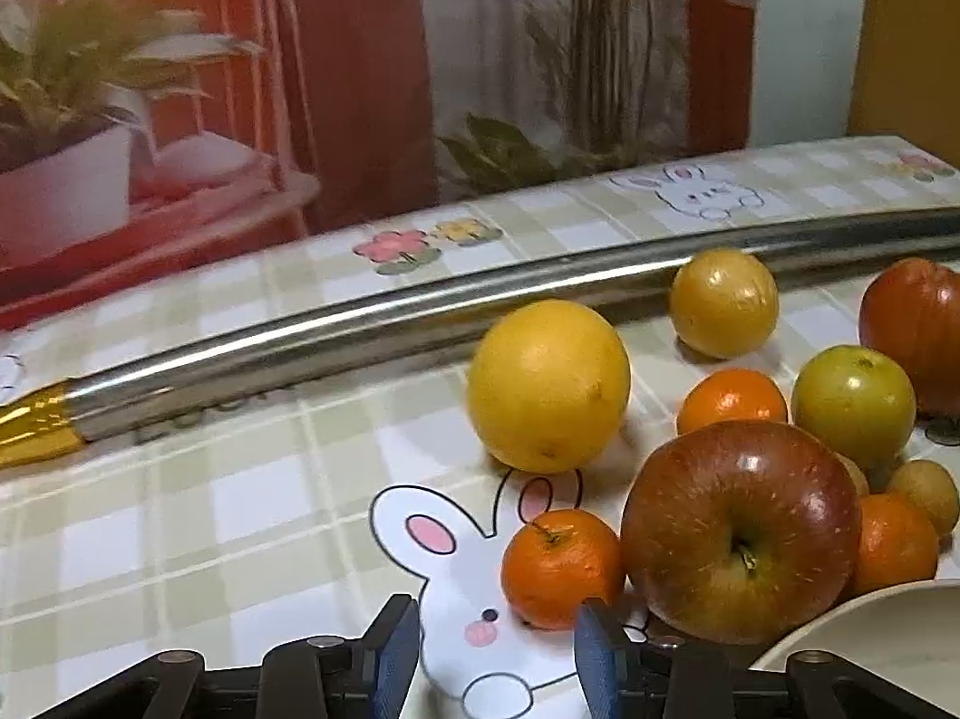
The horizontal direction the red apple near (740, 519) must move in the image to reach the large yellow citrus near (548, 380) is left.
The small brown round fruit near (921, 482) sits, compared with the red apple, to the right in the photo.
Vertical direction of the large yellow citrus from the red apple in the frame: up
